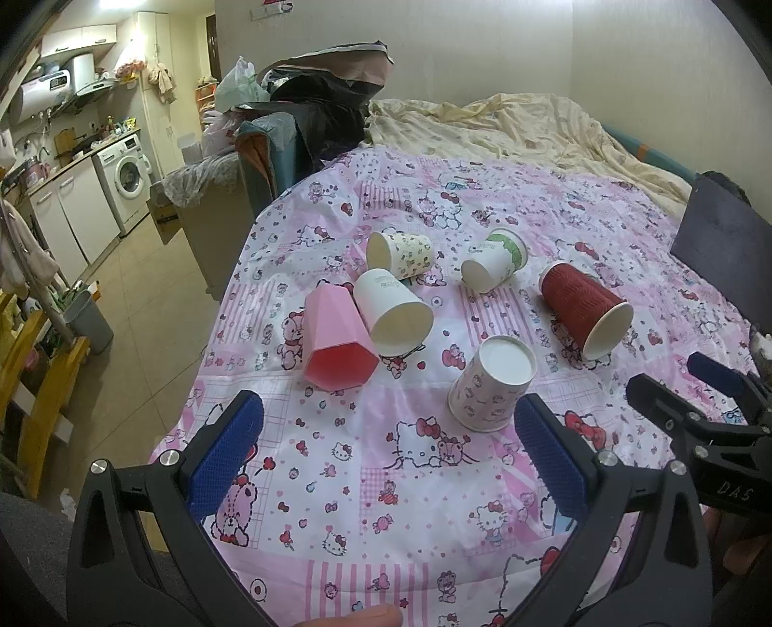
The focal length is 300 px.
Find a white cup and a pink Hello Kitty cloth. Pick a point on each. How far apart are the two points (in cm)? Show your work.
White cup: pixel (494, 260), depth ~ 36.3 cm
Pink Hello Kitty cloth: pixel (363, 497), depth ~ 19.6 cm
Gap in the image plane ~ 26.1 cm
Depth gap = 36.3 - 19.6 = 16.7 cm
Total distance = sqrt(gap in the image plane**2 + depth gap**2) = sqrt(26.1**2 + 16.7**2) = 31.0 cm
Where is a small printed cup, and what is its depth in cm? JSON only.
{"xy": [483, 397], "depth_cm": 22.9}
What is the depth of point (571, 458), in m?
0.07
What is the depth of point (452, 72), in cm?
122.9
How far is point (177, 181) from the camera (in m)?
0.60
